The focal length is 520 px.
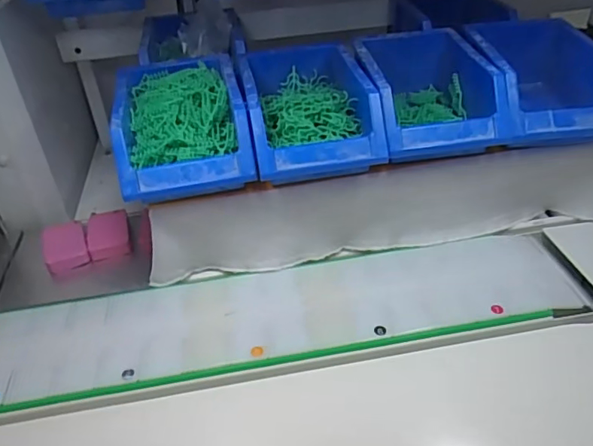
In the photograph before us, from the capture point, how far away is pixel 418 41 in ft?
2.003

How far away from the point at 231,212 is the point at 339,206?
0.365 ft

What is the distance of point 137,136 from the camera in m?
0.499

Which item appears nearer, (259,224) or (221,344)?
(221,344)

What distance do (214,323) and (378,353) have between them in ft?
0.518

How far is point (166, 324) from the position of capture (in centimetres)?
50.3

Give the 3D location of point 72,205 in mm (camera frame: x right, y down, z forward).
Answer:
(-297, -23, 694)

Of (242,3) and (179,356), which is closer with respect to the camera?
(179,356)

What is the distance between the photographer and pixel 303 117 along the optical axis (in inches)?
20.68

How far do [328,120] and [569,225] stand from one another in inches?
12.28

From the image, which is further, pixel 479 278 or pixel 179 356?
pixel 479 278

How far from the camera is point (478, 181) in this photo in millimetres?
560

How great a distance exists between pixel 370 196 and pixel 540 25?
30.8cm

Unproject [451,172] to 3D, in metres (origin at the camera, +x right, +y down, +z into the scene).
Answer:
(0.162, -0.052, 0.547)

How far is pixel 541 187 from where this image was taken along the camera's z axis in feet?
1.909

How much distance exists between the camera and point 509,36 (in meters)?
0.648

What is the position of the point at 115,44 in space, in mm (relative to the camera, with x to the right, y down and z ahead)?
(-258, -255, 744)

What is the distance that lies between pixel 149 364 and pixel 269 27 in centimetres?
51.3

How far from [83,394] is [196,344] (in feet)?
0.336

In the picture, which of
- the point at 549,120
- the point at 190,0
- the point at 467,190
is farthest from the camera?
the point at 190,0

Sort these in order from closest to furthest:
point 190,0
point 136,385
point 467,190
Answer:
point 136,385 < point 467,190 < point 190,0

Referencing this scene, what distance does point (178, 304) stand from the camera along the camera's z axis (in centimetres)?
52.2

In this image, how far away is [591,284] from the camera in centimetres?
52.6
